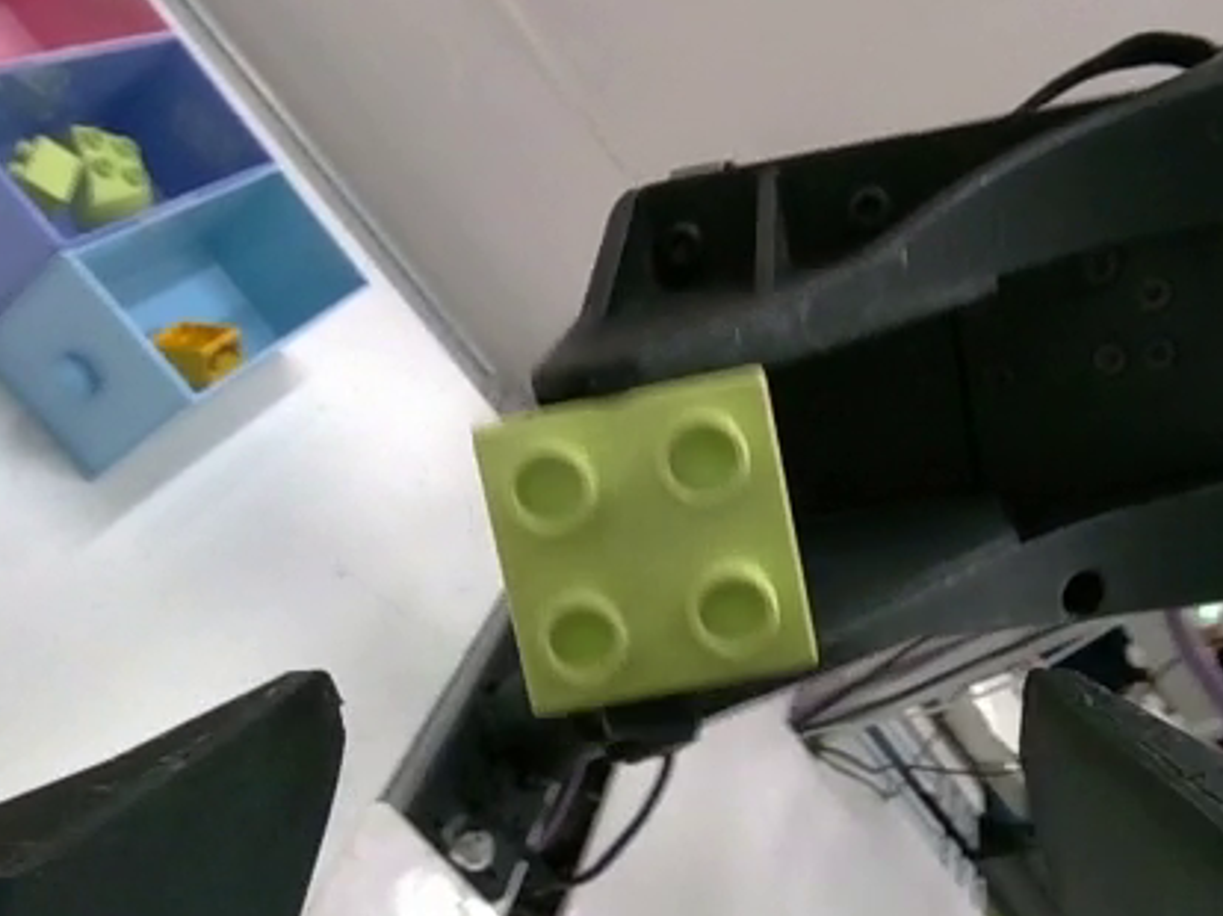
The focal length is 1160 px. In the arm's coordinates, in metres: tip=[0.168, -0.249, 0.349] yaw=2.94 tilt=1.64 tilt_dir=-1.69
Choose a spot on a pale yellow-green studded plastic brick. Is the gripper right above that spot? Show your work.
Pale yellow-green studded plastic brick: at (639, 515)
Spot straight below the gripper: (672, 694)
Offset right in the picture ≈ -0.027 m
Offset up in the picture ≈ -0.001 m
Picture right, in the arm's axes = (cos(yaw), sin(yaw)) = (cos(2.94), sin(2.94)) = (-0.980, 0.200)
Picture up, in the arm's axes = (-sin(yaw), cos(yaw)) = (-0.200, -0.980)
Move = offset right * picture right + offset up * picture up = -0.027 * (-0.980, 0.200) + (-0.001) * (-0.200, -0.980) = (0.027, -0.004) m
Target = tip + move = (0.168, -0.249) + (0.027, -0.004) = (0.195, -0.253) m
Distance to move = sqrt(0.027^2 + (-0.004)^2) = 0.027 m
Lined up (within 0.02 m)? 0.027 >= 0.02, so no
